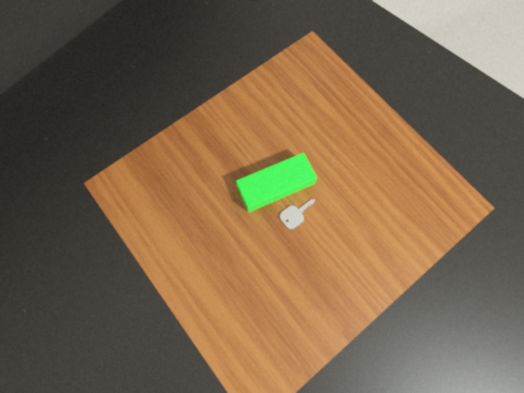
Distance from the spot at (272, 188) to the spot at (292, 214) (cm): 4.7
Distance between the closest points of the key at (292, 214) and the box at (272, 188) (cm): 1.6
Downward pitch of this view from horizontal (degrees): 73
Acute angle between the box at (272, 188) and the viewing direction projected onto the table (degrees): 63
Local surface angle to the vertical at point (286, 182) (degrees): 90
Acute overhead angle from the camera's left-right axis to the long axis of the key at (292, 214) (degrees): 37
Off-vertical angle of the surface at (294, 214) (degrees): 90
